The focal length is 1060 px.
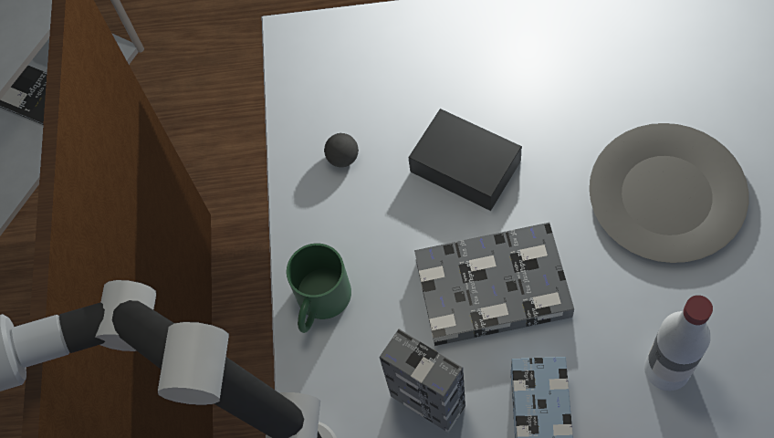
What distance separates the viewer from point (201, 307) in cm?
215.5

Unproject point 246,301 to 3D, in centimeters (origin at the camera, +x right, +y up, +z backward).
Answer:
(-29.8, -17.6, -225.3)

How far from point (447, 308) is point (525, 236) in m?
0.150

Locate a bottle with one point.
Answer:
(679, 345)

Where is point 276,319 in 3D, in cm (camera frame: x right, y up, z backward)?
(-15.5, -14.1, -147.4)

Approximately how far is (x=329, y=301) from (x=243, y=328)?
0.850 metres

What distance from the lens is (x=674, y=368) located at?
1.301 m

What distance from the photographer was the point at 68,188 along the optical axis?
1438 millimetres

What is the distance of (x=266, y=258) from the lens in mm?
2293

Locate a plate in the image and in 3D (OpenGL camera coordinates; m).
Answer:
(669,192), at (0.401, 0.037, -1.502)

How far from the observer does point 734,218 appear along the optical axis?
146.6 cm

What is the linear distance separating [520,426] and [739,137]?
0.556 metres

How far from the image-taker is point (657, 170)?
59.79 inches

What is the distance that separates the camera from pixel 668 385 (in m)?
1.365

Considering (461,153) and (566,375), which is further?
(461,153)

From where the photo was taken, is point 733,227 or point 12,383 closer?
point 12,383

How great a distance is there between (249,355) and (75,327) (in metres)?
1.020

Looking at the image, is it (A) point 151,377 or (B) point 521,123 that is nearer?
(B) point 521,123

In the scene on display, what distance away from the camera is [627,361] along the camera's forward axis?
4.615 feet
